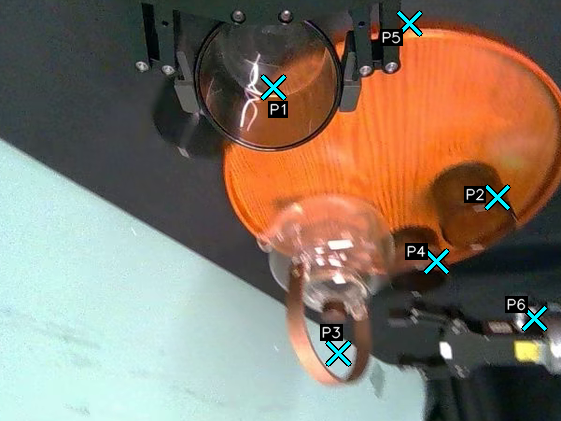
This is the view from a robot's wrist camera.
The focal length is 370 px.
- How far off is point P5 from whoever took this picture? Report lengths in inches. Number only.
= 10.2
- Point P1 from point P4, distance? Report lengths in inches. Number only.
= 11.9
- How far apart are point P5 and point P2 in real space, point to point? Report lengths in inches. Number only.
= 6.9
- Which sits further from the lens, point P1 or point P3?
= point P3
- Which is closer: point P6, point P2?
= point P2
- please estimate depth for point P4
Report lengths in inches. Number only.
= 16.1
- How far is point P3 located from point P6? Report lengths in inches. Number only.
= 16.9
